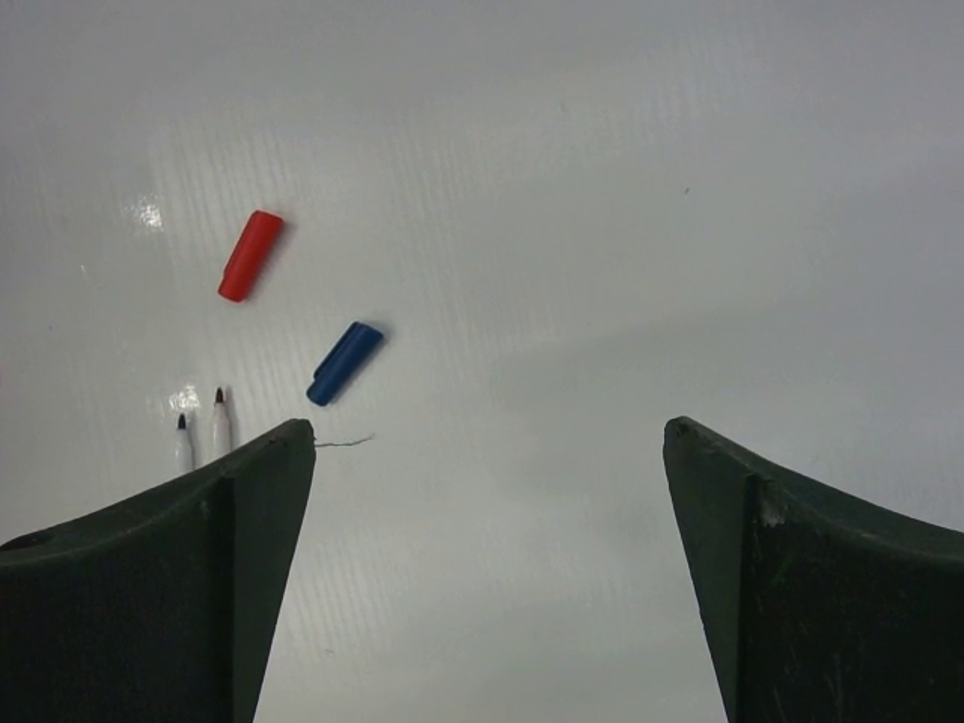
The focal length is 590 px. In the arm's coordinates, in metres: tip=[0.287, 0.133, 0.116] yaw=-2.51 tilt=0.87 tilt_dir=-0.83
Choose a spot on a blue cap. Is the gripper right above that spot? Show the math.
Blue cap: at (344, 363)
Where the gripper would land: (522, 398)
Gap right in the image ≈ -0.074 m
Gap up in the image ≈ 0.016 m
Image right, in the arm's axes = (cos(yaw), sin(yaw)) = (cos(-2.51), sin(-2.51)) = (-0.807, -0.590)
Image up, in the arm's axes = (-sin(yaw), cos(yaw)) = (0.590, -0.807)
Move = gap right × image right + gap up × image up = -0.074 × (-0.807, -0.590) + 0.016 × (0.590, -0.807) = (0.069, 0.031) m
Goal = tip + move = (0.287, 0.133) + (0.069, 0.031) = (0.356, 0.164) m
Distance to move = √(0.069² + 0.031²) = 0.076 m
Lined up (within 0.02 m)? 0.076 ≥ 0.02, so no
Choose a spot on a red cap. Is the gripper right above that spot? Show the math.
Red cap: at (252, 253)
Where the gripper would land: (522, 398)
Gap right in the image ≈ -0.113 m
Gap up in the image ≈ 0.062 m
Image right, in the arm's axes = (cos(yaw), sin(yaw)) = (cos(-2.51), sin(-2.51)) = (-0.807, -0.590)
Image up, in the arm's axes = (-sin(yaw), cos(yaw)) = (0.590, -0.807)
Move = gap right × image right + gap up × image up = -0.113 × (-0.807, -0.590) + 0.062 × (0.590, -0.807) = (0.128, 0.017) m
Goal = tip + move = (0.287, 0.133) + (0.128, 0.017) = (0.415, 0.150) m
Distance to move = √(0.128² + 0.017²) = 0.129 m
Lined up (within 0.02 m)? 0.129 ≥ 0.02, so no
